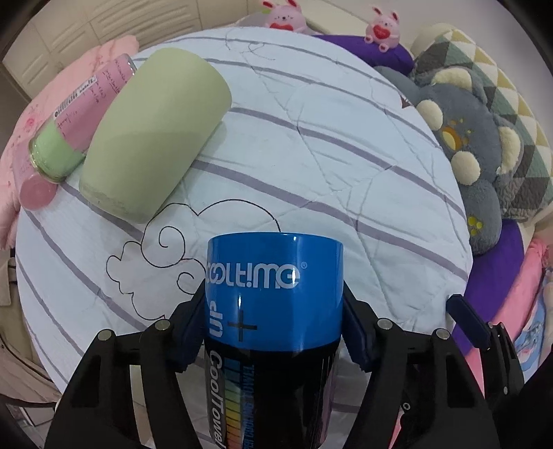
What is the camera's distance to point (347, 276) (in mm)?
127

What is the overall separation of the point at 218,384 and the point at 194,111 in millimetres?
141

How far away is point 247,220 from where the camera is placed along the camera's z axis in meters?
0.136

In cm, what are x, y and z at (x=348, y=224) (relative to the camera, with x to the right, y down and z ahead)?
(5.1, -0.2, 13.6)

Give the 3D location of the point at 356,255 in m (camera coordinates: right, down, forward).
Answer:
(0.055, 0.018, 0.131)

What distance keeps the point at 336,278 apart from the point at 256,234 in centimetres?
3.8

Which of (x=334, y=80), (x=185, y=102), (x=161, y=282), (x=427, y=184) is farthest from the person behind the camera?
(x=334, y=80)

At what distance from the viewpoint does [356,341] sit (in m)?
0.074

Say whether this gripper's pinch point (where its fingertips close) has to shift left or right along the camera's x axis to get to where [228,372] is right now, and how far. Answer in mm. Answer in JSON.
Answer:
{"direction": "left", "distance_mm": 17}

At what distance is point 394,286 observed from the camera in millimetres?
125

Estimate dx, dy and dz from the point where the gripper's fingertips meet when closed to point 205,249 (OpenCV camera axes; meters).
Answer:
(-0.042, -0.021, 0.000)

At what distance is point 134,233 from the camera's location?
13.2 centimetres

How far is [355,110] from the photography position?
0.532 ft

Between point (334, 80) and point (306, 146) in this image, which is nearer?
point (306, 146)

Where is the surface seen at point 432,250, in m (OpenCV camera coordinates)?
(0.124, 0.018, 0.131)

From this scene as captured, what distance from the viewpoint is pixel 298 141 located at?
5.97 inches

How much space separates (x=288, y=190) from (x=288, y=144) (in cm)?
3.8

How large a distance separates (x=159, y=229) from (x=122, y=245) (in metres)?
0.035

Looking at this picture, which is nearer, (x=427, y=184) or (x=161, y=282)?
(x=161, y=282)

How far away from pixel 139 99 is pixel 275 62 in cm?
15.9

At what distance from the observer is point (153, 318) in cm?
11.7

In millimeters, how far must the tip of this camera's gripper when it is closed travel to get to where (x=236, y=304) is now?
60

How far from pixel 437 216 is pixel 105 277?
269 millimetres

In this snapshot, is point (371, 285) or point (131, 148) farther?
point (371, 285)

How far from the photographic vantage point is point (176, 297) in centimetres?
12.2

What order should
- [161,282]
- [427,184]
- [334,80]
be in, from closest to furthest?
1. [161,282]
2. [427,184]
3. [334,80]

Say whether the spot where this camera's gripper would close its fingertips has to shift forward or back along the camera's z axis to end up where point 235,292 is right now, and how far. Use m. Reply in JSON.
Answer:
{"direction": "back", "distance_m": 0.057}
